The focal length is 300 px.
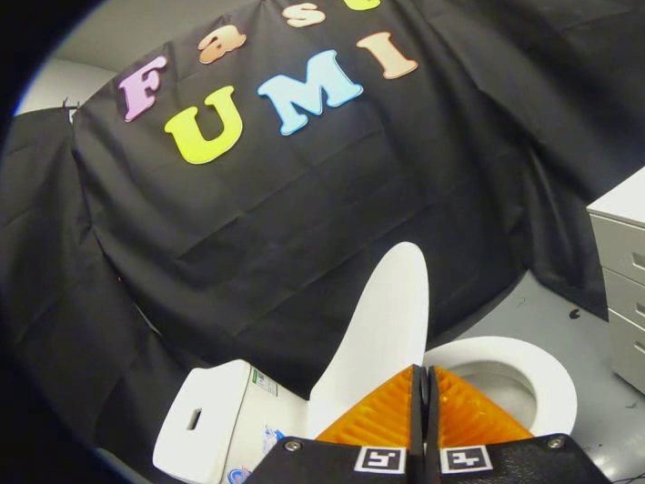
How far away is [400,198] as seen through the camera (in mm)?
1072

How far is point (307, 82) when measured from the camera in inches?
42.43

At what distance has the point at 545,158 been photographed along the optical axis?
80.9cm

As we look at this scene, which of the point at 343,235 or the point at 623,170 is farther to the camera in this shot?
the point at 343,235

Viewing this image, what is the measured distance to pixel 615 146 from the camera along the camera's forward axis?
52.4 centimetres

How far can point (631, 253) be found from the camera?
230 mm

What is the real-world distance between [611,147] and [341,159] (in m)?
0.95

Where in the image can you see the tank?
[212,428]

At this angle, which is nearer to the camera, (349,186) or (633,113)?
(633,113)

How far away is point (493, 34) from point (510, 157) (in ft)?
2.00

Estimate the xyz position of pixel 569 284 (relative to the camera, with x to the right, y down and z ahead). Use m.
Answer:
(0.853, 0.180, 0.773)

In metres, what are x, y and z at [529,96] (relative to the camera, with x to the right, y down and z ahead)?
(0.667, -0.614, 0.744)

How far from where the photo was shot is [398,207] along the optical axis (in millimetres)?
1074

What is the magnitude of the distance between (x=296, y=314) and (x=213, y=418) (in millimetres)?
752

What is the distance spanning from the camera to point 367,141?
1.07 m

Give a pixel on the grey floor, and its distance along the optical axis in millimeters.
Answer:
[567, 314], 664 millimeters

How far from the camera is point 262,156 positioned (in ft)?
3.64

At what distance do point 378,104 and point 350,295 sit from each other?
33.98 inches
